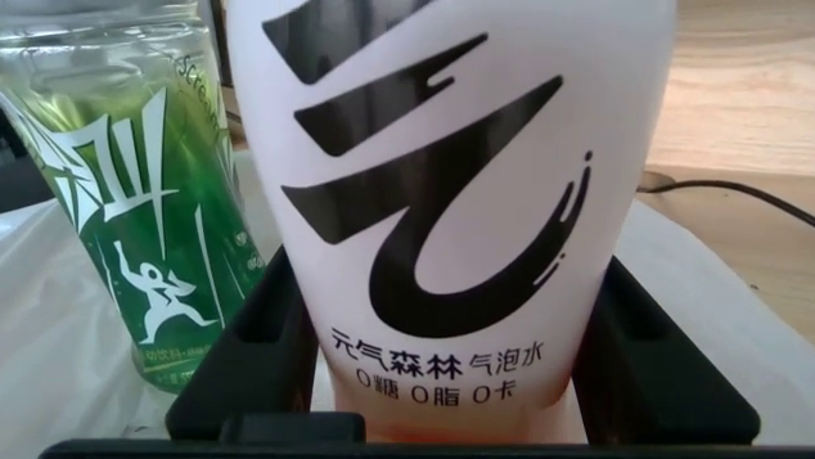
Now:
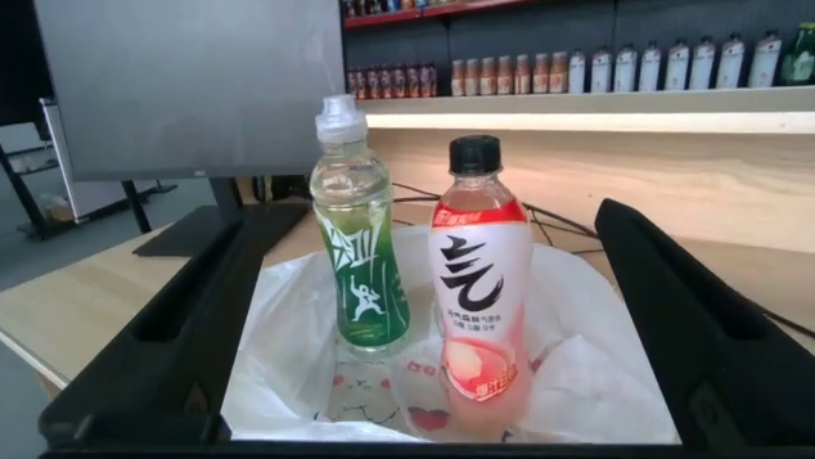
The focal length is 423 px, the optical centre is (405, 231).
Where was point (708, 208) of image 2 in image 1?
[767, 125]
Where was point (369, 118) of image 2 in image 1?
out of view
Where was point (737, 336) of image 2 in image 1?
on the gripper
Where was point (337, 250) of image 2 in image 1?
[61, 177]
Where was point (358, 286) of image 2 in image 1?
[136, 265]
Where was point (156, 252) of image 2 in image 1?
out of view
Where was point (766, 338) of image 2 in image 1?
on the gripper
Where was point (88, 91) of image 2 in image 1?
out of view
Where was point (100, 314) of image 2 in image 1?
out of view
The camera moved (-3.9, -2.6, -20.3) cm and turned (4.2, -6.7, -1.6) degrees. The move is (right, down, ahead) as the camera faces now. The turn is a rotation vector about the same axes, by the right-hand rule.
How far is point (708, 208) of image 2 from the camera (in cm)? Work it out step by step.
Same point in image 1: (767, 125)
Lens distortion: small
Corrected for the turn = (767, 125) rotated by (-4.2, 6.7, 1.6) degrees = (858, 159)
Disparity in x = 858 - 708 = 150 px
Pixels from centre = 858 - 405 = 453 px
Depth = (focal length × move right - pixels from centre × move ahead) / disparity = (423 × (-3.9) - 453 × (-20.3)) / 150 = (-1649.7 - (-9195.9)) / 150 = 7546.2 / 150 = 50.3 cm
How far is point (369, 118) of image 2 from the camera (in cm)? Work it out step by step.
Same point in image 1: out of view, so can't triangulate
Depth ≈ 58.1 cm
